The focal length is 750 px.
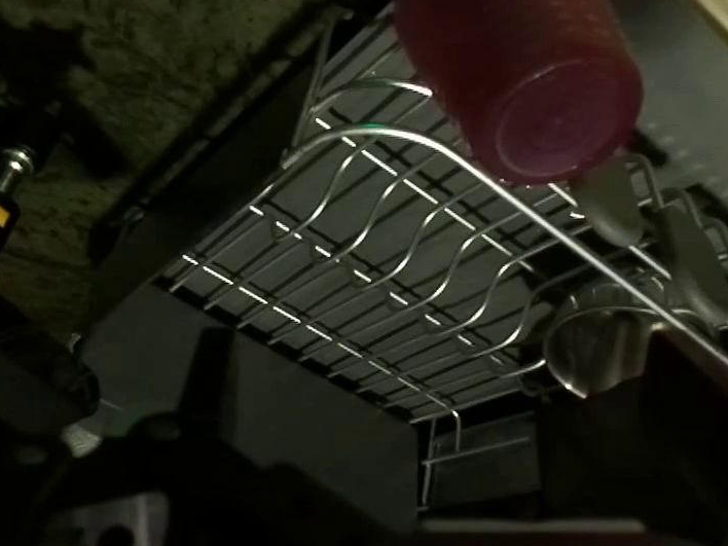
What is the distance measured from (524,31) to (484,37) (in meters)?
0.013

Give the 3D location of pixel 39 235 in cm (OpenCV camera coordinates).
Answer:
(-28.5, -3.2, 63.8)

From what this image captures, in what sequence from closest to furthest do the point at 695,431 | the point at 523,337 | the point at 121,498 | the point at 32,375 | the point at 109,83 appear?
the point at 121,498, the point at 695,431, the point at 32,375, the point at 109,83, the point at 523,337

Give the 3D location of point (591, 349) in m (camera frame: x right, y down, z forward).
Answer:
(0.132, 0.044, 0.458)

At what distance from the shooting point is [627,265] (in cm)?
36.2

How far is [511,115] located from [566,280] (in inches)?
10.08

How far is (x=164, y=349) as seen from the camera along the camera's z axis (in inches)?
21.36

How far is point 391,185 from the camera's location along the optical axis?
0.449 meters

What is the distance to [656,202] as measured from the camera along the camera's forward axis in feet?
1.172

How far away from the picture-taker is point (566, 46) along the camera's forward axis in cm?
23.7

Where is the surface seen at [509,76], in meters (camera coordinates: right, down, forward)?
(0.045, -0.062, 0.241)

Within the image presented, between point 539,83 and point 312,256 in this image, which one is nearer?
point 539,83

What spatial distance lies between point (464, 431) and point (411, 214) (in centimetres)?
25.2

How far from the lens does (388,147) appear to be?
42.4 centimetres

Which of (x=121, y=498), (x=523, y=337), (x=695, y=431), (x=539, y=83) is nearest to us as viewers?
(x=121, y=498)

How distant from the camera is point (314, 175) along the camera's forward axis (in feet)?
1.473

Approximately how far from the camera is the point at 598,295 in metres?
0.412

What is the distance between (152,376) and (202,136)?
0.568 ft

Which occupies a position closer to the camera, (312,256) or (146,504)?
(146,504)

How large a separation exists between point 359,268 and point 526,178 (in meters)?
0.265

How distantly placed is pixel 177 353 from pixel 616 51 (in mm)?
398

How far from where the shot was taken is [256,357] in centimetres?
60.2

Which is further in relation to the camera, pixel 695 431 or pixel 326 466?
pixel 326 466
